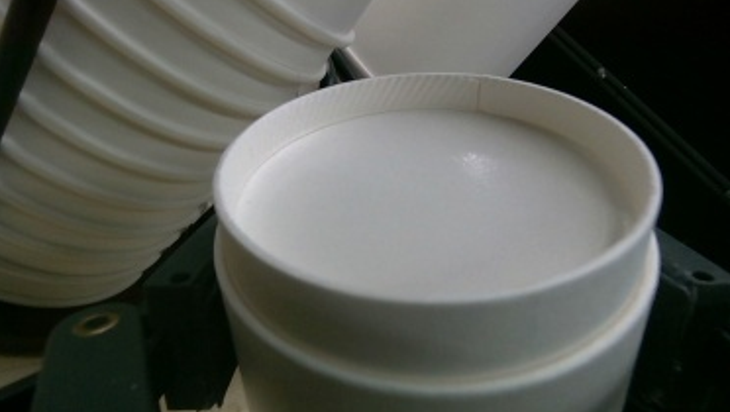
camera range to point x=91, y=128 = 10.9cm
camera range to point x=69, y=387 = 5.5cm
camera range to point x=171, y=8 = 9.4cm
